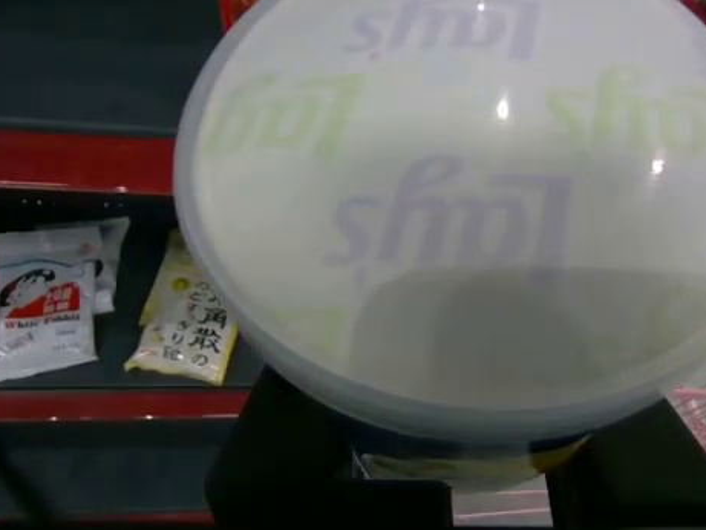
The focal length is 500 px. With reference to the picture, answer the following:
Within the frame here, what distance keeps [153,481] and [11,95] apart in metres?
0.813

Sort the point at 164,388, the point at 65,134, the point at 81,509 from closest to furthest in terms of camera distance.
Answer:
the point at 65,134 → the point at 164,388 → the point at 81,509

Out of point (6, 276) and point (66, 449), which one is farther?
point (66, 449)

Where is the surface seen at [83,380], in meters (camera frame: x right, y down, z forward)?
(-0.350, 0.152, 0.696)

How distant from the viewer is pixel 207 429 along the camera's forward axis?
1.049 metres

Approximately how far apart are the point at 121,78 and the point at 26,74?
70 mm

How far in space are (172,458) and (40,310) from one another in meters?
0.443

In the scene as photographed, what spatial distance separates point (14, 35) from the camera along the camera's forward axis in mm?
461

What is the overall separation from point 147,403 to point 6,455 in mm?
520

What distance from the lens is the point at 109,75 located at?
42.6cm

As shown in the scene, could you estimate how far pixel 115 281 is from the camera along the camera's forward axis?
785 mm

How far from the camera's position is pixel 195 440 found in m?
1.041

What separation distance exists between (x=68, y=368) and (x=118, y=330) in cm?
7.6

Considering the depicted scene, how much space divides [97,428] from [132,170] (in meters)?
0.828

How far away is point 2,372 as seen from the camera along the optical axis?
2.274 feet

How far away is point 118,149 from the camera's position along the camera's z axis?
14.84 inches

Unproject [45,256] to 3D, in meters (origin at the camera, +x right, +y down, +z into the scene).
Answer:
(-0.432, -0.012, 0.756)

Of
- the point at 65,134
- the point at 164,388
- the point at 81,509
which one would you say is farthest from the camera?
the point at 81,509

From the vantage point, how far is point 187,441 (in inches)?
40.99

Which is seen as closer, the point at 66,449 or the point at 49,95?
the point at 49,95

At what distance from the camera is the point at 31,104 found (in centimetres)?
39.1

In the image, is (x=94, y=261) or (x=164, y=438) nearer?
(x=94, y=261)

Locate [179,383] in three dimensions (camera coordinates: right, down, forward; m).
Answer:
(-0.226, 0.158, 0.693)
